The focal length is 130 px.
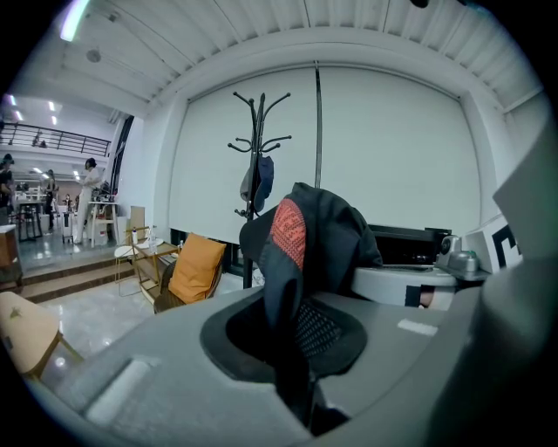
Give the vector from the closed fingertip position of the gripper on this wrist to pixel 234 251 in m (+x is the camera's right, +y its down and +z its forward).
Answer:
(-0.508, 0.293, 1.313)

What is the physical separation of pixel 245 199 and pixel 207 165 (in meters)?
0.857

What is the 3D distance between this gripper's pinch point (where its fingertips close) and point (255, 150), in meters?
0.646

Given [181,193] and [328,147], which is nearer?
[328,147]

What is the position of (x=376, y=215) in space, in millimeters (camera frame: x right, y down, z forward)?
(678, -42, 799)

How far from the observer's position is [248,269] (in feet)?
2.151

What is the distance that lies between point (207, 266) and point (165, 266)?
658 millimetres

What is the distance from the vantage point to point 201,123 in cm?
120.9

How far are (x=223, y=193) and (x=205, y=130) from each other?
0.834 m

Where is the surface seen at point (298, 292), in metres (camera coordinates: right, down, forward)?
(0.013, 0.048, 0.081)

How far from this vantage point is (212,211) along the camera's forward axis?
3.864ft

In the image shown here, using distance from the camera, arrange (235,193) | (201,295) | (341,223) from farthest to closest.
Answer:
(235,193) → (201,295) → (341,223)

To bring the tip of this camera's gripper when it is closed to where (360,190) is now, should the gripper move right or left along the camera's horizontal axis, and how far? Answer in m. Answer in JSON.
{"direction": "right", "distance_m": 0.561}

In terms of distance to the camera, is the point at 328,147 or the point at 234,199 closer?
the point at 328,147

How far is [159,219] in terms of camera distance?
51.94 inches

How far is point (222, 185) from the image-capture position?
1.134 metres

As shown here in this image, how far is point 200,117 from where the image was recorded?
121.5cm

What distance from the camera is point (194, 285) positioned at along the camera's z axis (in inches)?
31.31

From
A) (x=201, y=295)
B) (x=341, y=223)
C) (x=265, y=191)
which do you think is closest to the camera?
(x=341, y=223)

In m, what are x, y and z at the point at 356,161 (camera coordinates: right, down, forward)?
(0.553, -0.427, 0.821)

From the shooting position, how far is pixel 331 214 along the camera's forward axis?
0.123 metres

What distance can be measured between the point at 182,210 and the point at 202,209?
351 mm

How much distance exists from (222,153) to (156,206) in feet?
3.541

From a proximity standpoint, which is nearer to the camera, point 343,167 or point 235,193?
point 343,167

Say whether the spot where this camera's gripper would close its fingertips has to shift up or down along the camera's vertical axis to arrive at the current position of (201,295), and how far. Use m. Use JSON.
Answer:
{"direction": "down", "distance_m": 0.475}

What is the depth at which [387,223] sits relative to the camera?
0.776m

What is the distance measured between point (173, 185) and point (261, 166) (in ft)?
4.799
